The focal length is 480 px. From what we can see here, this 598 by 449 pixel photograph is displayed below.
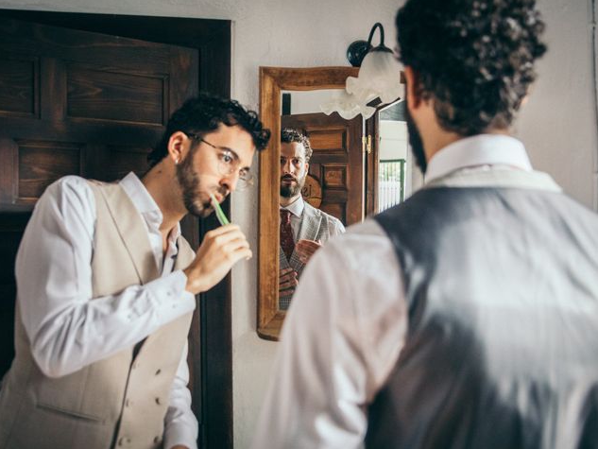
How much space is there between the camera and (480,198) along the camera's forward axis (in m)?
0.63

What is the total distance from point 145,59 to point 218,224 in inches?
23.8

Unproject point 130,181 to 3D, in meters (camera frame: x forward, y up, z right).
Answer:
(1.31, 0.12, -0.46)

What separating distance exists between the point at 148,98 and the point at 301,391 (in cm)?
128

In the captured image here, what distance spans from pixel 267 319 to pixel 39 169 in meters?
0.88

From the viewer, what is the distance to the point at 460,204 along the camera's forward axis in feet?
2.06

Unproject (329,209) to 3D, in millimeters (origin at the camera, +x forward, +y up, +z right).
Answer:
(1707, 54, 107)

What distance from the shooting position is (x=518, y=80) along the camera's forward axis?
69 centimetres

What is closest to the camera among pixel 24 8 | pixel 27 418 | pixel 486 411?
pixel 486 411

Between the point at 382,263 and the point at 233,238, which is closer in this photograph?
the point at 382,263

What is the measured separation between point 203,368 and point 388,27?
1398mm

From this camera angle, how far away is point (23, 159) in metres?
1.45

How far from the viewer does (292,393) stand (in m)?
0.63

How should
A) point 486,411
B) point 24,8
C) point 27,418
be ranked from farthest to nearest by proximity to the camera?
point 24,8
point 27,418
point 486,411

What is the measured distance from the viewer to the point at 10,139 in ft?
4.66

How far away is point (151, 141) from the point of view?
1616mm

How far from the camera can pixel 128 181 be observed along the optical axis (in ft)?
4.31

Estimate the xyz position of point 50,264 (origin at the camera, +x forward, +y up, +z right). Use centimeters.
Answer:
(106, -9, -55)

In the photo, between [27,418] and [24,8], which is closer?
[27,418]

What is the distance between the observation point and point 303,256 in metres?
1.70

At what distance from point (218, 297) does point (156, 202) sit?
0.48m

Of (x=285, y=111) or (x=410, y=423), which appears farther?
(x=285, y=111)

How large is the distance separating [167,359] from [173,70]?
963mm
